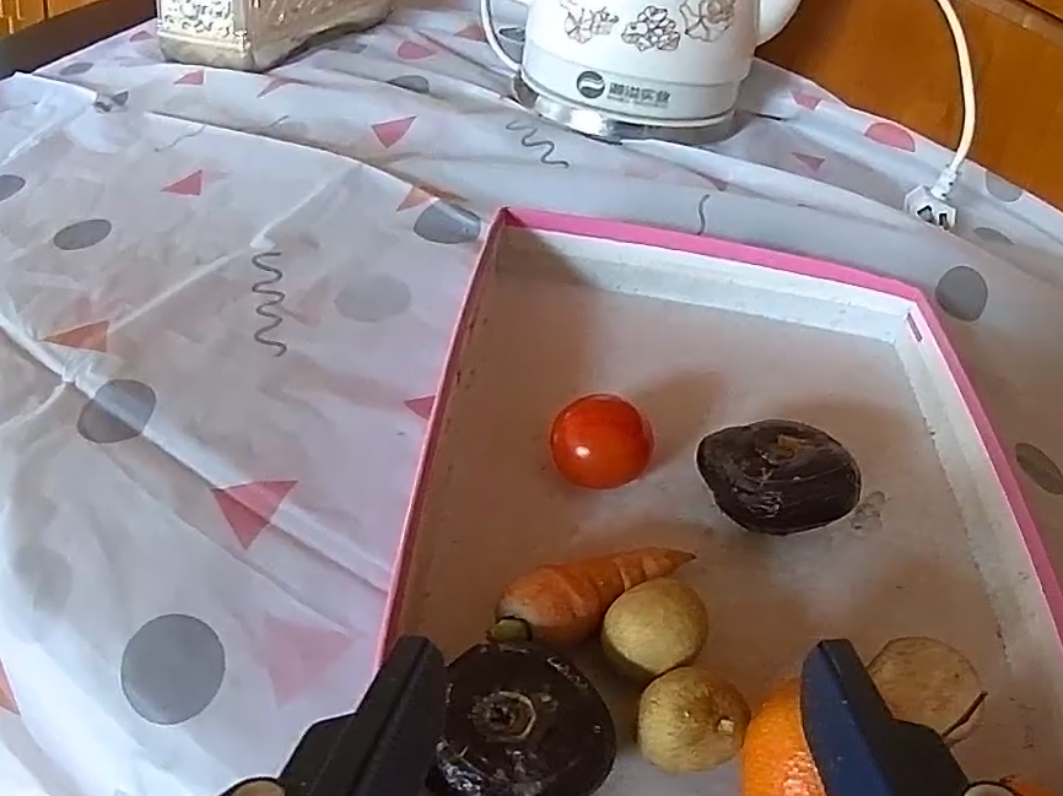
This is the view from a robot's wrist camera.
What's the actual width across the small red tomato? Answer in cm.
Close to 3.0 cm.
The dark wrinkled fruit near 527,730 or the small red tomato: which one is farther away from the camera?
It would be the small red tomato.
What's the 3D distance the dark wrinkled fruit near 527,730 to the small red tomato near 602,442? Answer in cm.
Roughly 9.2 cm in a straight line.
